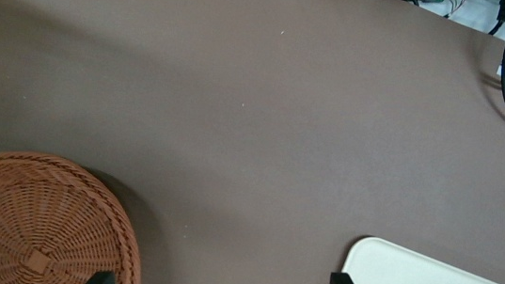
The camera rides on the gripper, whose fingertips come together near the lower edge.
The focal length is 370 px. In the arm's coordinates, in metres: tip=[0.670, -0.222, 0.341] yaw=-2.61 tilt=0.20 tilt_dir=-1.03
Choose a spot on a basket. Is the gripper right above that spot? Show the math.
Basket: at (36, 225)
Spot straight below the gripper: (243, 206)
Error right in the image ≈ -0.275 m
Error up in the image ≈ -0.022 m
Image right, in the arm's axes = (cos(yaw), sin(yaw)) = (cos(-2.61), sin(-2.61)) = (-0.862, -0.507)
Image up, in the arm's axes = (-sin(yaw), cos(yaw)) = (0.507, -0.862)
Move = error right * image right + error up * image up = -0.275 * (-0.862, -0.507) + (-0.022) * (0.507, -0.862) = (0.226, 0.158) m
New position = tip + move = (0.670, -0.222) + (0.226, 0.158) = (0.896, -0.064) m
Distance to move = sqrt(0.226^2 + 0.158^2) = 0.276 m
Lined up (within 0.02 m)? 0.276 >= 0.02, so no
